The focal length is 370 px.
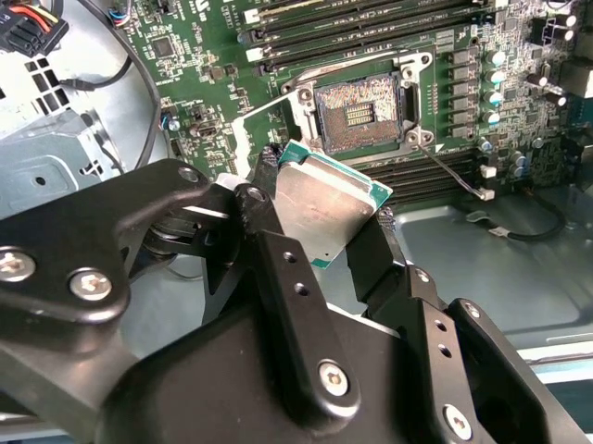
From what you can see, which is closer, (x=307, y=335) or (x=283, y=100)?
(x=307, y=335)

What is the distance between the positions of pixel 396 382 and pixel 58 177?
0.679 feet

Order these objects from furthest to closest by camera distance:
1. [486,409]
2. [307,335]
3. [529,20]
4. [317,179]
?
[529,20] → [317,179] → [486,409] → [307,335]

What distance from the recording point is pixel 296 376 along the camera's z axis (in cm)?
6.2

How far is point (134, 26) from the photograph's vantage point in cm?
23.5

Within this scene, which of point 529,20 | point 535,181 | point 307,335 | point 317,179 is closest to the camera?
point 307,335

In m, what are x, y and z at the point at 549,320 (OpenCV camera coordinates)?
(0.142, 0.056, 0.203)

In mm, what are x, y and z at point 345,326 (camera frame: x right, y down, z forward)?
(12, 25, 85)

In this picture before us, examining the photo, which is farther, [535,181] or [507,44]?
[535,181]

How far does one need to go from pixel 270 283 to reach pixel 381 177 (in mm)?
227

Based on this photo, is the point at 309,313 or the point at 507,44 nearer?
the point at 309,313

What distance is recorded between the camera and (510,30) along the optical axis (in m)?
0.233

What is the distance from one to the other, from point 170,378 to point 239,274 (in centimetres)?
4.0

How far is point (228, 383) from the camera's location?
6.1 centimetres

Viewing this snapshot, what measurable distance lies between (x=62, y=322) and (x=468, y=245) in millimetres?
268

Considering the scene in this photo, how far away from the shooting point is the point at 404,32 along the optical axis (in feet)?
0.766

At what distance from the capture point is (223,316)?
0.246ft

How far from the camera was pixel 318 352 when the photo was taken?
67 millimetres

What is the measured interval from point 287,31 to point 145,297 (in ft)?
0.738

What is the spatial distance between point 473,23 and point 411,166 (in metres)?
0.102

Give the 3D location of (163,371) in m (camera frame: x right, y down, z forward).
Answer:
(-0.021, 0.024, 0.058)

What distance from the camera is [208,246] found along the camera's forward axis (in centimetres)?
11.4

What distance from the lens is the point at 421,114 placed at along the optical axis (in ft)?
0.861
